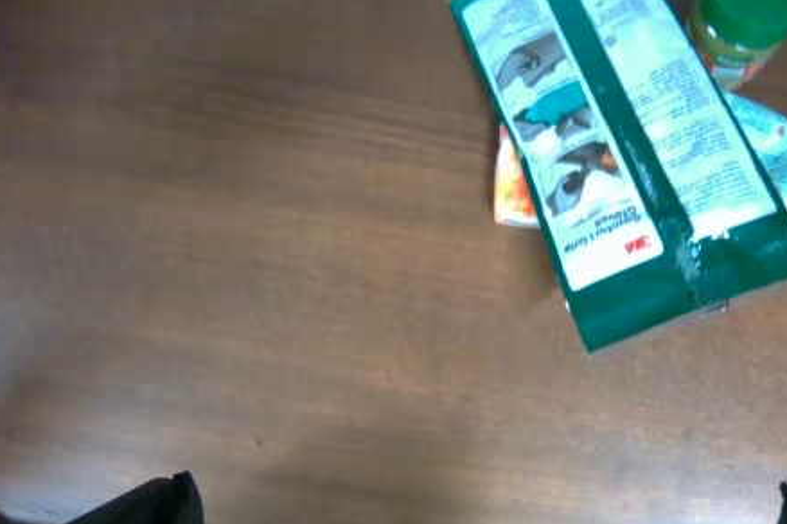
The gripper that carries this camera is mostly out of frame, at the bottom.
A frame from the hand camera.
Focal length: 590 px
Relative to the gripper, the round green lid is on the right.
Per the wrist feed, pointing the jaws at the round green lid needs a move up.
The axial distance from the jaws to the round green lid is 332 millimeters.
